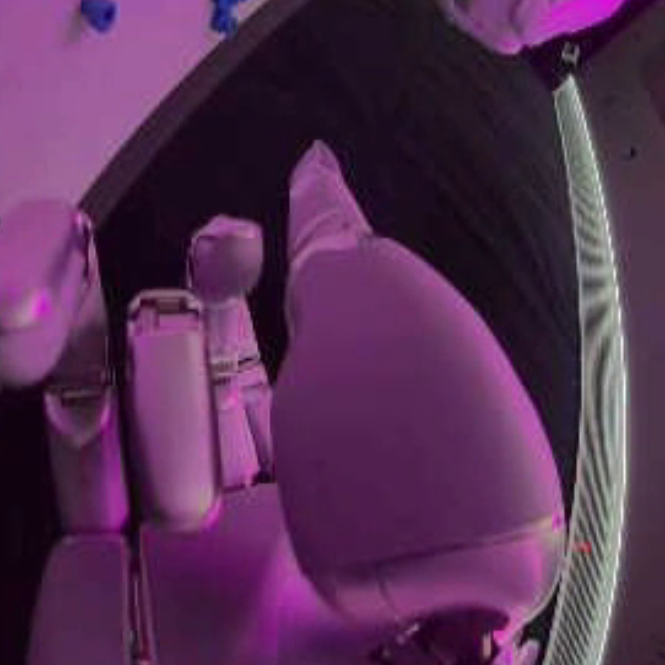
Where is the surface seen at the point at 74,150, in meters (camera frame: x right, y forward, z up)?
(-0.170, 0.162, 0.093)

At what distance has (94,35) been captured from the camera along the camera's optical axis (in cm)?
11.7

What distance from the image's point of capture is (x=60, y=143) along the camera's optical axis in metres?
0.142

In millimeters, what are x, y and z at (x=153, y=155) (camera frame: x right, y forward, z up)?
(-213, 331, 166)

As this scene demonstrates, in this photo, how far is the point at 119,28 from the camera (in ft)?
0.432

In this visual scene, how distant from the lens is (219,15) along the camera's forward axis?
22.6 cm

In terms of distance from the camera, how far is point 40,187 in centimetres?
14.4

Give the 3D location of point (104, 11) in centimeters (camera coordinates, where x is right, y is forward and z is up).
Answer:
(-10.2, 9.6, 11.4)

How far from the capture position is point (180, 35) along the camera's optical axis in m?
0.203

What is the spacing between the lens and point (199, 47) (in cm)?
25.0

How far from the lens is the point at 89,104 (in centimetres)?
14.9

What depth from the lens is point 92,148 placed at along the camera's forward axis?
7.09 inches
